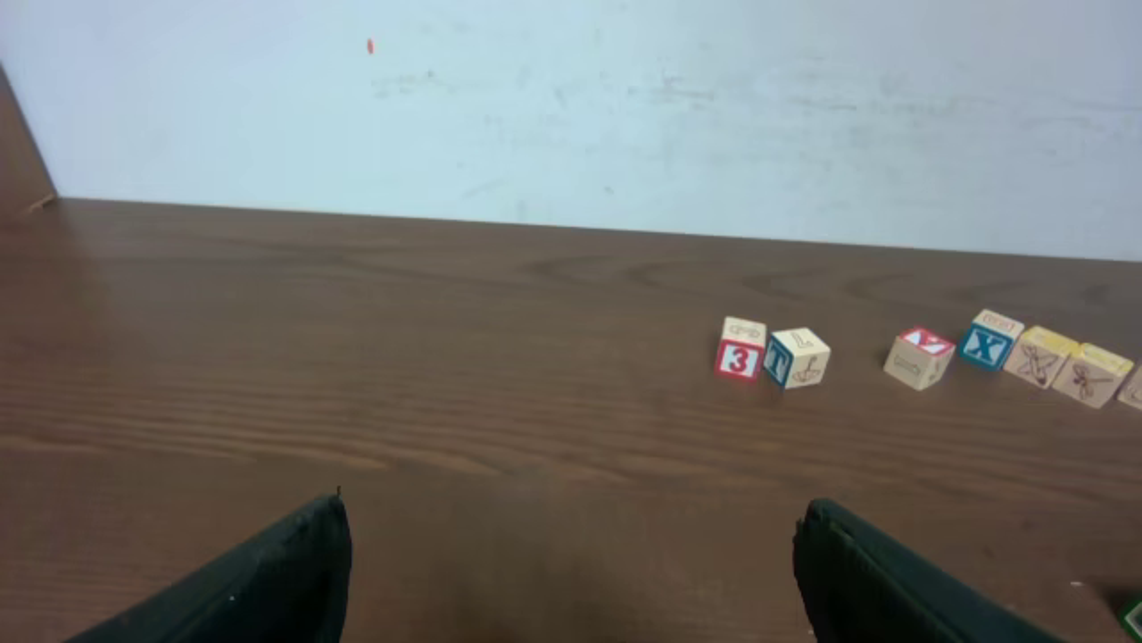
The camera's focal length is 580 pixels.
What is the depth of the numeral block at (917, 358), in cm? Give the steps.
Physical size ≈ 3.9 cm
Opposite edges: (906, 382), (931, 333)
Size in the image = √((931 − 906)² + (382 − 333)²) = 55 px
Distance from the camera = focal length × physical size ÷ size in the image = 580 × 3.9 ÷ 55 = 41.1 cm
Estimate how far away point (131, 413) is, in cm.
34.9
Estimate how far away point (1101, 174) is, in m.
0.567
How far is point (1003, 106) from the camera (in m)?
0.536
